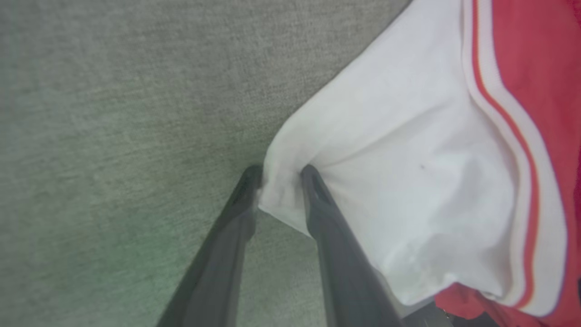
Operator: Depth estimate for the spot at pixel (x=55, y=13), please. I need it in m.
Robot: 0.056 meters
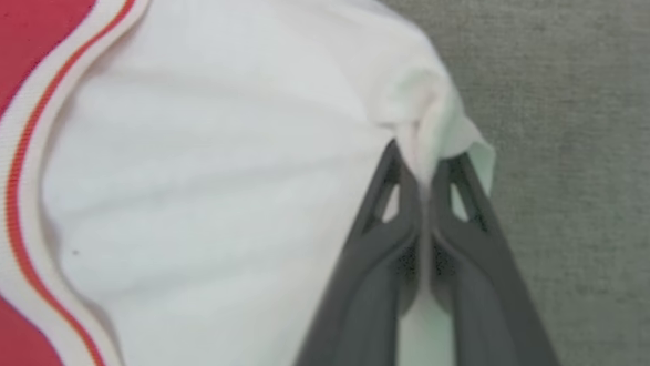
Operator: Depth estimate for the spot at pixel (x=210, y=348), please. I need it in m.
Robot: 0.144 meters
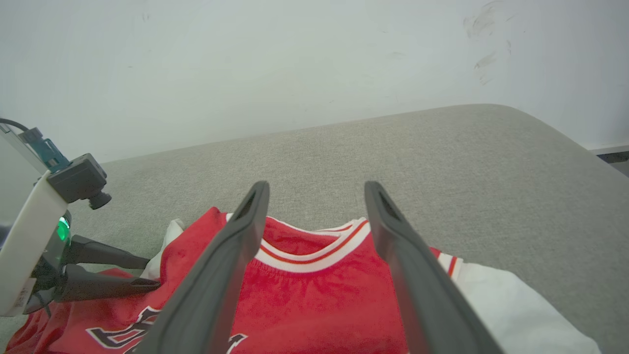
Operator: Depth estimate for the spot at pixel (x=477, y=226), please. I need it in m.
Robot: 0.228 meters
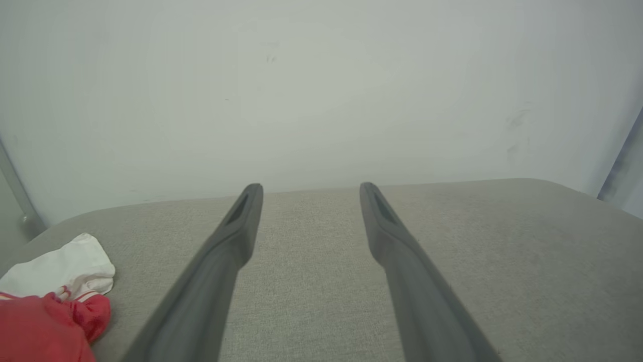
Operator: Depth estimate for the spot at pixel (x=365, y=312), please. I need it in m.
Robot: 0.244 meters
